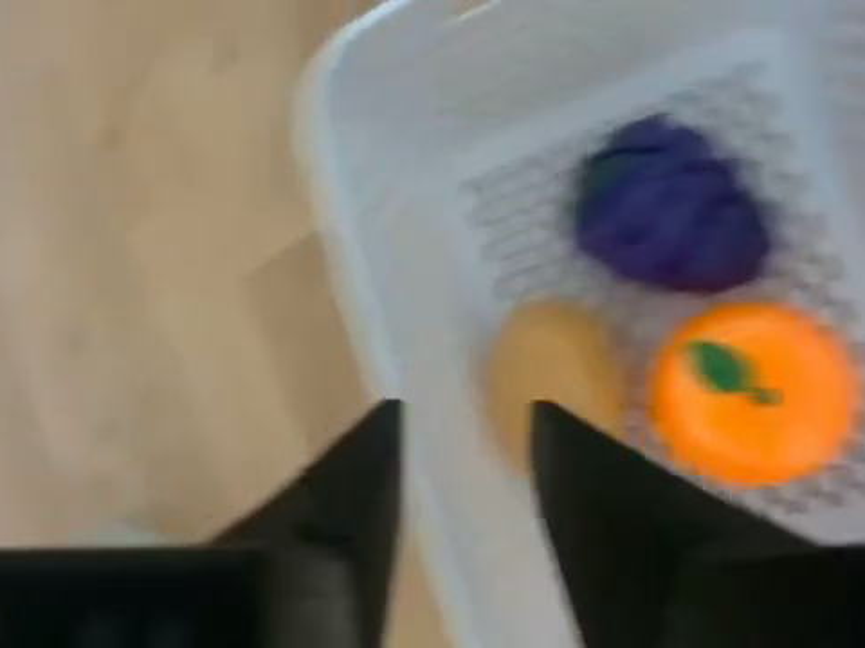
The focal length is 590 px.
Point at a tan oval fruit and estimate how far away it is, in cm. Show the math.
Position in the image: (552, 362)
Edge pixels: (487, 405), (613, 347)
Span in the image = sqrt((613 - 487)^2 + (405 - 347)^2) = 139 px
Physical span: about 4.8 cm
Distance = focal length * physical span / span in the image = 590 * 4.8 / 139 = 20.4 cm
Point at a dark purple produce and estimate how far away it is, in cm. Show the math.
Position in the image: (669, 216)
Edge pixels: (583, 171), (769, 249)
Span in the image = sqrt((769 - 583)^2 + (249 - 171)^2) = 202 px
Physical span: about 6.0 cm
Distance = focal length * physical span / span in the image = 590 * 6.0 / 202 = 17.5 cm
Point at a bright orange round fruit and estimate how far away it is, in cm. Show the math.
Position in the image: (757, 387)
Edge pixels: (755, 303), (755, 485)
Span in the image = 485 - 303 = 182 px
Physical span: about 5.2 cm
Distance = focal length * physical span / span in the image = 590 * 5.2 / 182 = 16.9 cm
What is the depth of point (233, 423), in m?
0.259
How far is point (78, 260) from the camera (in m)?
0.286
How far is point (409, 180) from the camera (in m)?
0.214
